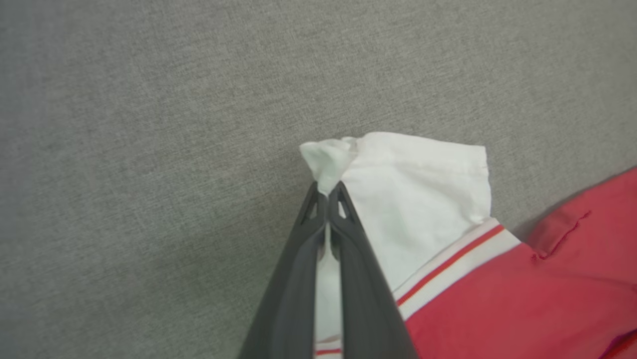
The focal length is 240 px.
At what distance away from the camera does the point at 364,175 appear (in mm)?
129

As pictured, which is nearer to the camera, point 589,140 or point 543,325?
point 543,325

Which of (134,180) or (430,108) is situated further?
(430,108)

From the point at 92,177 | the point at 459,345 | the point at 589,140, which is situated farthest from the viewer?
the point at 589,140

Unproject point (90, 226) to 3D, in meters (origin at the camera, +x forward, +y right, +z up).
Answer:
(0.107, -0.104, -0.026)

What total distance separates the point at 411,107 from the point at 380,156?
36mm

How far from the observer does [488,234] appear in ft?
0.472

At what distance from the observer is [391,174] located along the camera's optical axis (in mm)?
134

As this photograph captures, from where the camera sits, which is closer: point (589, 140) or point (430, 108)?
point (430, 108)

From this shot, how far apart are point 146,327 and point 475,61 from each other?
0.235 m

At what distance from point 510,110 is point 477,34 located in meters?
0.054

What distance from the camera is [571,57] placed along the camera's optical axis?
0.171 metres

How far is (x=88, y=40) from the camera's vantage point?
114 mm

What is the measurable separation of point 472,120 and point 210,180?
15.5 cm

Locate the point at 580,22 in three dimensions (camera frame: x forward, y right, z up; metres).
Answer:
(0.178, 0.208, 0.116)

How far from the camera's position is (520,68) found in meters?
0.159

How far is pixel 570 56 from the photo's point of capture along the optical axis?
171 mm

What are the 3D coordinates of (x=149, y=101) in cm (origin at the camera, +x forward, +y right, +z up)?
(11.5, -8.2, 3.3)

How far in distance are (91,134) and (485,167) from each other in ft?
0.697

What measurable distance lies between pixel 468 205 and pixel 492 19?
0.127 metres

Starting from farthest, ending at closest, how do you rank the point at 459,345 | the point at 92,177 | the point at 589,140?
1. the point at 589,140
2. the point at 459,345
3. the point at 92,177

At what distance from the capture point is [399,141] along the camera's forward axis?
0.134 m

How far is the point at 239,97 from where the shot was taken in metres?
0.123
